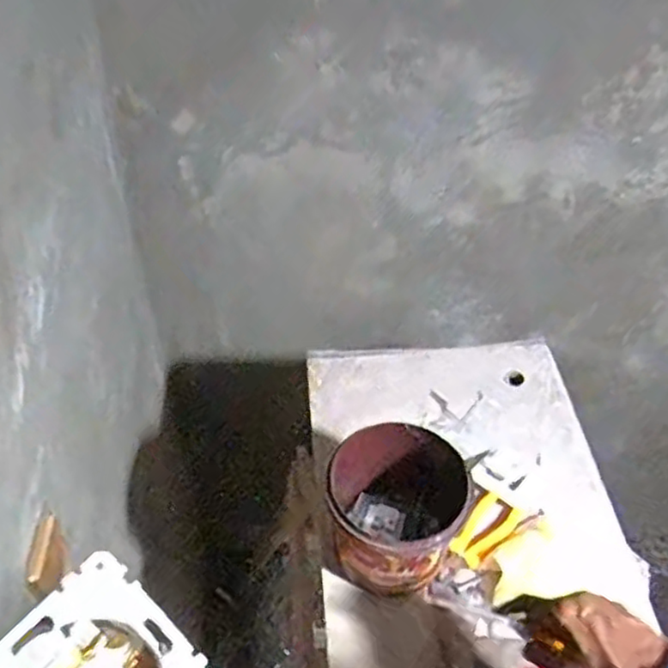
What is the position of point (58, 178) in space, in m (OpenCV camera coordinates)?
(-0.344, -0.195, 0.857)

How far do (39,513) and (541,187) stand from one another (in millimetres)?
1046

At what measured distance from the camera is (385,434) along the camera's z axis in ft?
2.817

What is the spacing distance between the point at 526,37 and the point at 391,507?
75.3 centimetres

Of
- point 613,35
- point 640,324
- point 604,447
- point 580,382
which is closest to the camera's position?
point 613,35

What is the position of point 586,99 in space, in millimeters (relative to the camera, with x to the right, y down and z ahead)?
(436, -405, 1181)

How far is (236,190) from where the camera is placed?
4.189ft

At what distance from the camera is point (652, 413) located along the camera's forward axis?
205.1 cm

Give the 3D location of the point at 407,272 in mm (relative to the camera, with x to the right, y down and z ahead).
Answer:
(158, -132, 1471)

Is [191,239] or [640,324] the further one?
[640,324]

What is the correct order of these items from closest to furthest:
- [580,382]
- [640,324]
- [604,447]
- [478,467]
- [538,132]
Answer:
[478,467] < [538,132] < [640,324] < [580,382] < [604,447]

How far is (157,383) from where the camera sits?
58.30 inches

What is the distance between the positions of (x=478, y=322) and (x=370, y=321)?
0.258 m

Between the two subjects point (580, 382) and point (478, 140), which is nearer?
point (478, 140)

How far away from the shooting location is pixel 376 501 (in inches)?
36.19

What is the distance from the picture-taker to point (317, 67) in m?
1.098

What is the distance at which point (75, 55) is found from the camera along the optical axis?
92.7 centimetres

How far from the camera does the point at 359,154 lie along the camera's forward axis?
4.053 feet

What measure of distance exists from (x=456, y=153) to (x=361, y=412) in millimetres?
543

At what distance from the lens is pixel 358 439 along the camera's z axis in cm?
86.9

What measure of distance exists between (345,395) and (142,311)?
0.537m

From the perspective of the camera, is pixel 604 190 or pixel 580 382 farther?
pixel 580 382

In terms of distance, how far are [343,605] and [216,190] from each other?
2.530ft
